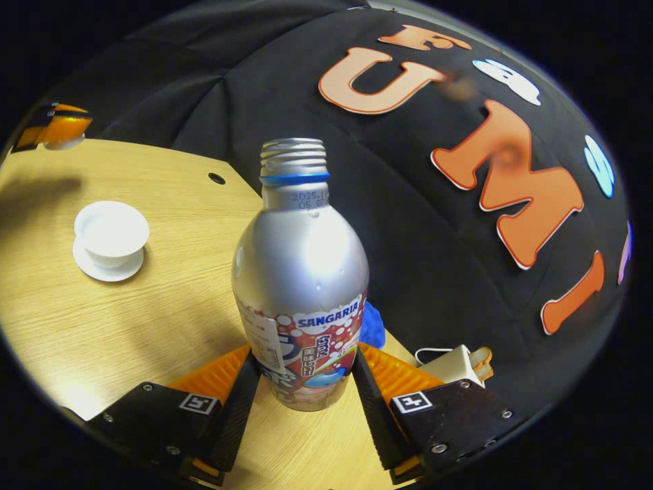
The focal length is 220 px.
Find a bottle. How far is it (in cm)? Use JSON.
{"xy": [299, 267], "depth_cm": 7.3}
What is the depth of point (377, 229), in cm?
48.6
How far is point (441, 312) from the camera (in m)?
0.43
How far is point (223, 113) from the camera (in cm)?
67.5
